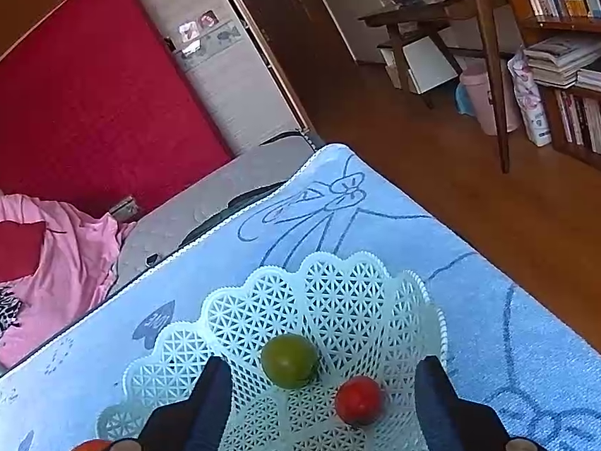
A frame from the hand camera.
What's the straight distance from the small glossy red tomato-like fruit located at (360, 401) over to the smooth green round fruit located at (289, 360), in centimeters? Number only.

6.1

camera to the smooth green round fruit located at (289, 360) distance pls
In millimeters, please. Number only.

261

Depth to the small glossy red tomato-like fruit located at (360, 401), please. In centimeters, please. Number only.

21.5

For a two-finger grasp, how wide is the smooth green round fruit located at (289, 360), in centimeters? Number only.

3.7

